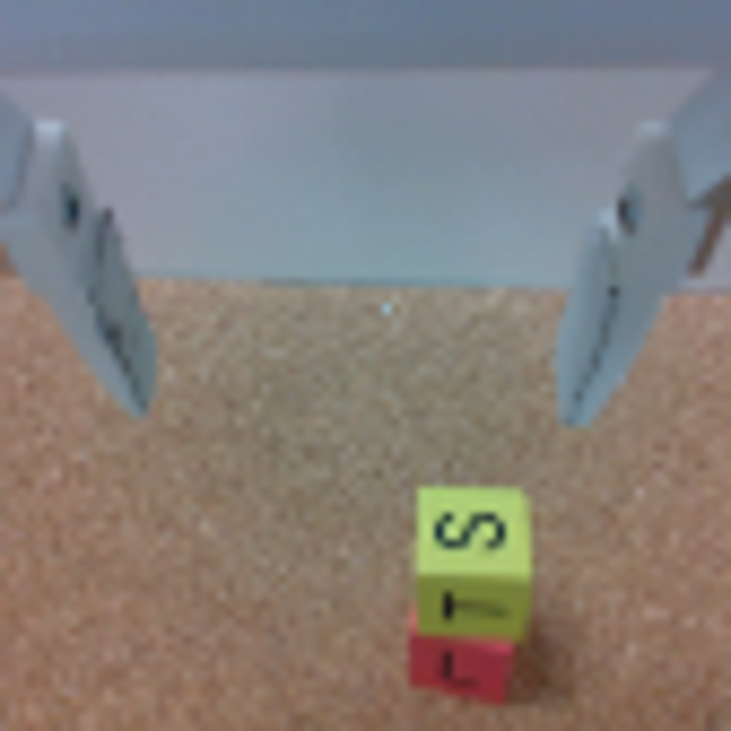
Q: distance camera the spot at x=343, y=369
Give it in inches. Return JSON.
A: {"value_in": 17.1}
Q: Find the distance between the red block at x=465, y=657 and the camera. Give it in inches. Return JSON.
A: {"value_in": 11.8}
